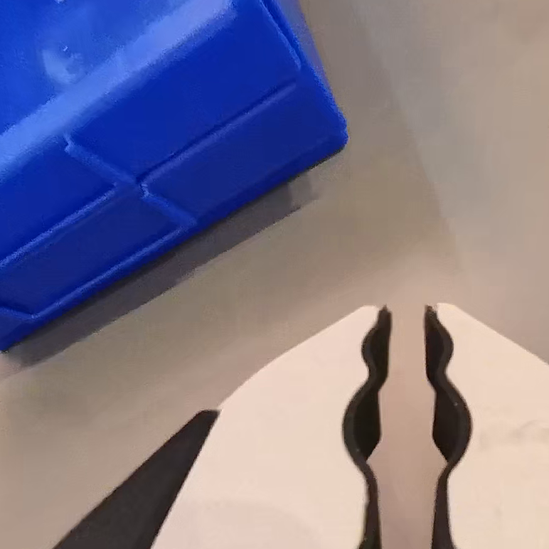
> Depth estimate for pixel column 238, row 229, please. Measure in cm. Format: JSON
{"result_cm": 23.8}
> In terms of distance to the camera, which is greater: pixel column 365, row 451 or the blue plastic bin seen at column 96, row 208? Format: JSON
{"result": "blue plastic bin seen at column 96, row 208"}
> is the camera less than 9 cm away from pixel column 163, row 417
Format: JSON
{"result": false}
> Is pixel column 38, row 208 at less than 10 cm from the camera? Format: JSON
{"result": false}
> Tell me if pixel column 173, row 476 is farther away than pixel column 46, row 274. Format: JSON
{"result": false}
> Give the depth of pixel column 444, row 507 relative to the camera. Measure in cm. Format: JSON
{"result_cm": 7.0}
